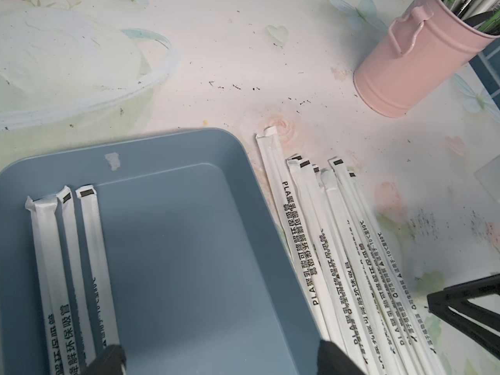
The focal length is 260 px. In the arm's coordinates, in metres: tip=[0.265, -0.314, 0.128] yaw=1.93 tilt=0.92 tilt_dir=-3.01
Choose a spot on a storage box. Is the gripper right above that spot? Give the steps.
Storage box: at (198, 264)
Going straight down, the gripper lands at: (176, 334)
Error right in the picture: about 0.015 m
Error up in the picture: about 0.049 m
Picture right, in the arm's axes = (cos(yaw), sin(yaw)) = (cos(1.93), sin(1.93)) = (-0.352, 0.936)
Picture up, in the arm's axes = (-sin(yaw), cos(yaw)) = (-0.936, -0.352)
Move = error right * picture right + error up * picture up = 0.015 * (-0.352, 0.936) + 0.049 * (-0.936, -0.352) = (-0.051, -0.003) m
New position = tip + move = (0.265, -0.314) + (-0.051, -0.003) = (0.214, -0.317) m
Distance to move = sqrt((-0.051)^2 + (-0.003)^2) = 0.051 m
Lined up (within 0.02 m)? 0.051 >= 0.02, so no
